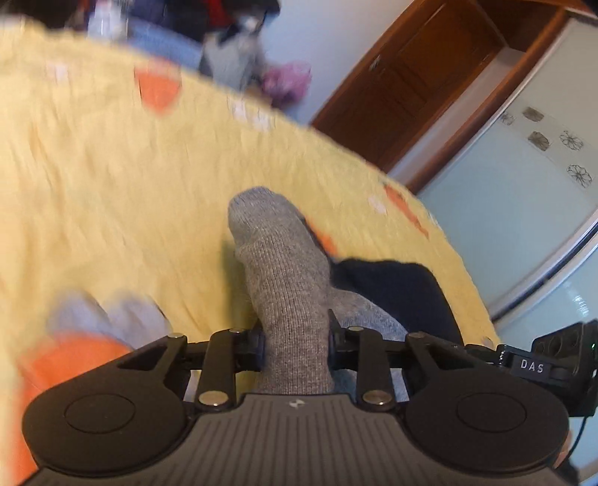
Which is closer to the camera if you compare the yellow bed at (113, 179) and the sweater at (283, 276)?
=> the sweater
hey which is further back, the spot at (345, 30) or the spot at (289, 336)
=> the spot at (345, 30)
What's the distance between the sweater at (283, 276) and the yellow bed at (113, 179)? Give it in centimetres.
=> around 16.9 centimeters
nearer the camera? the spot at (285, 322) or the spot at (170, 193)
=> the spot at (285, 322)
